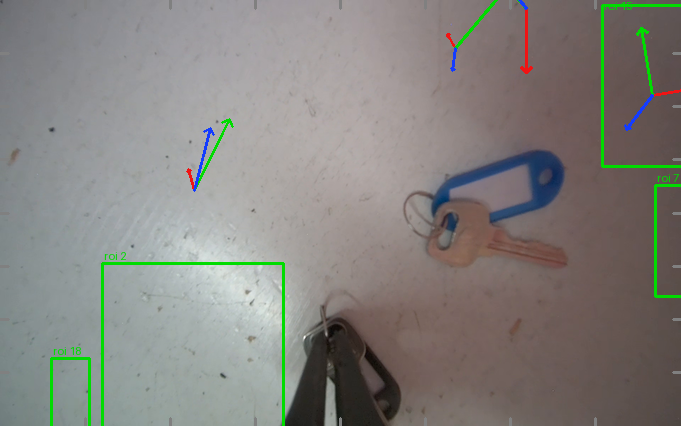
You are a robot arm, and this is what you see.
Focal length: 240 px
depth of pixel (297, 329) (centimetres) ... 11
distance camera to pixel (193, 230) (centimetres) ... 11
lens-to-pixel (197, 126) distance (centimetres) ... 11
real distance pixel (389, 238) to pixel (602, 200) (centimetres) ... 8
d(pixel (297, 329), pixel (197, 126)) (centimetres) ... 10
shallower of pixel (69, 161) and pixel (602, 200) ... pixel (602, 200)
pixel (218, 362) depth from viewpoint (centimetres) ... 11
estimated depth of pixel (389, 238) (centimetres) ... 10
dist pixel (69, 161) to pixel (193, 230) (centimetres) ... 7
